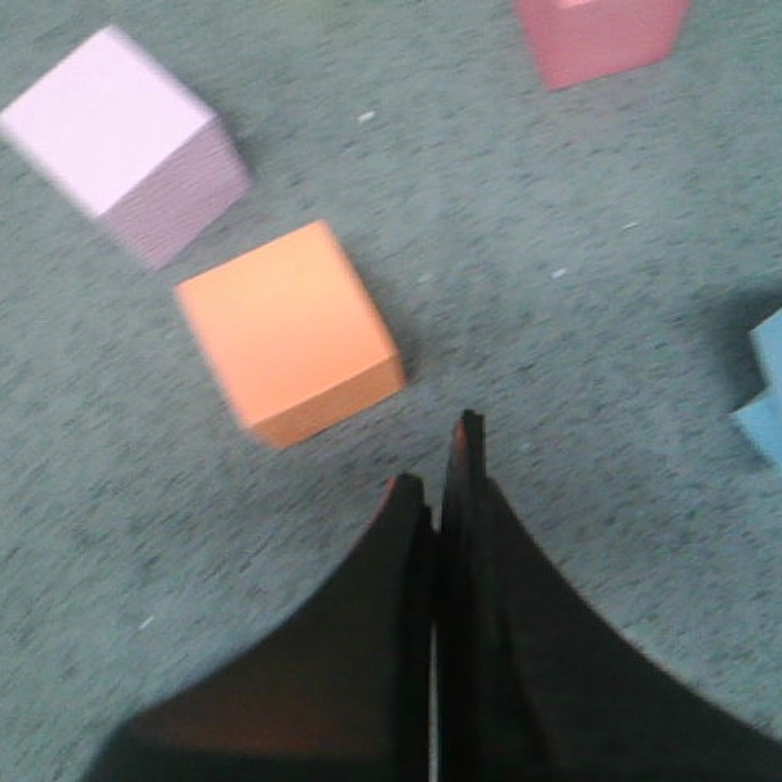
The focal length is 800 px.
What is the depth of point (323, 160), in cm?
37.5
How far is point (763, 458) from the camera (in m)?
0.34
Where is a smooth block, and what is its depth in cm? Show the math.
Position in the image: (297, 346)
Edges: (250, 251), (335, 421)
Span in the image = √((335 − 250)² + (421 − 251)²) = 190 px
Actual span ≈ 7.5 cm
Depth = focal length × actual span ÷ span in the image = 800 × 7.5 ÷ 190 = 31.6 cm
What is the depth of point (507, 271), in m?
0.36
